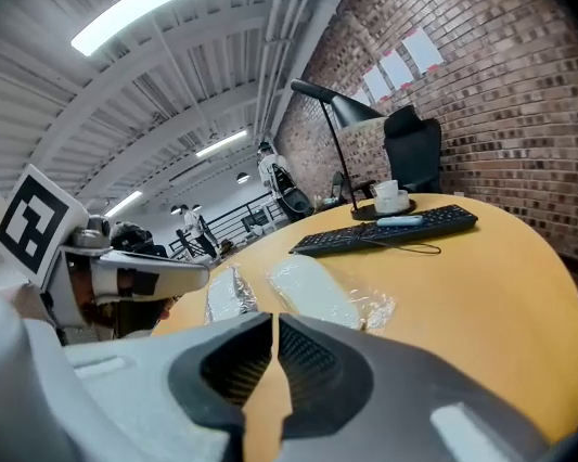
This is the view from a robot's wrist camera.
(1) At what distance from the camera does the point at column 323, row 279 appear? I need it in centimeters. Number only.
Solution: 28
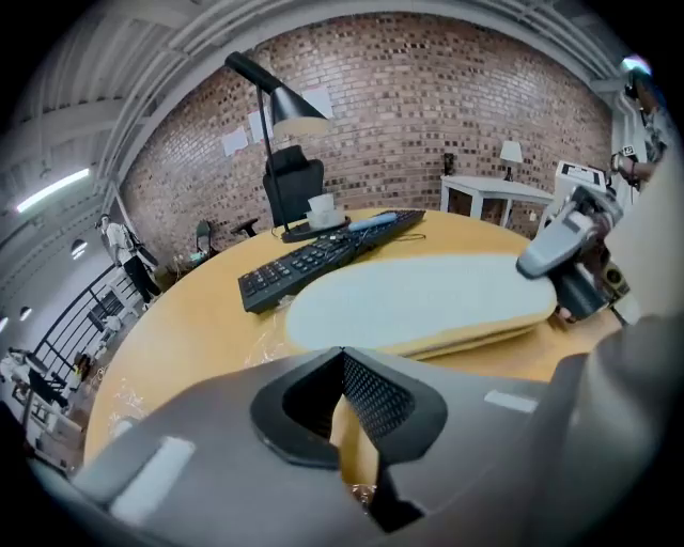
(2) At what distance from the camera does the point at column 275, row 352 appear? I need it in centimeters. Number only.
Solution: 16
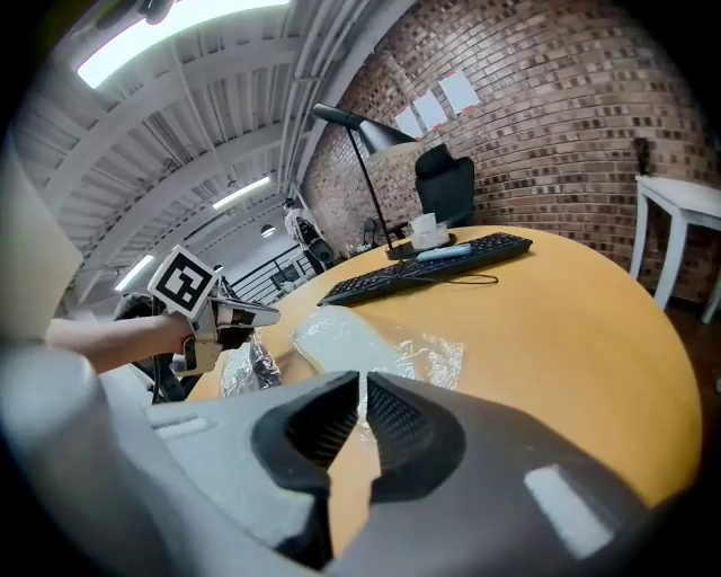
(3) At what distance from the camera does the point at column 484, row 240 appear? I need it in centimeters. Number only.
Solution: 30
